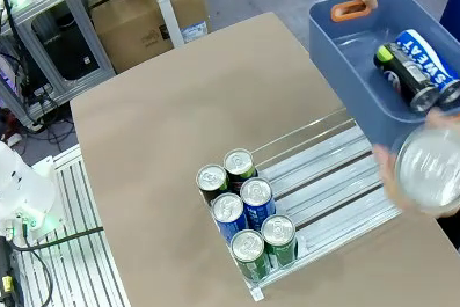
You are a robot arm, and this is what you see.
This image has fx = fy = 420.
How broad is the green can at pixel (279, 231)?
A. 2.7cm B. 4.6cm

B. 4.6cm

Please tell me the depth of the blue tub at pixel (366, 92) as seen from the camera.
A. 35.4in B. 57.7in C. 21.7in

C. 21.7in

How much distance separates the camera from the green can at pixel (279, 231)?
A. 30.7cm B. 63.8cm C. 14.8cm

B. 63.8cm

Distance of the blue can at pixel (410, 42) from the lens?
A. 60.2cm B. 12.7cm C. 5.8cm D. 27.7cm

A. 60.2cm

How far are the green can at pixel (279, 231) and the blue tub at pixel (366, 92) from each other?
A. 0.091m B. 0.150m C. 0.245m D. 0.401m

C. 0.245m

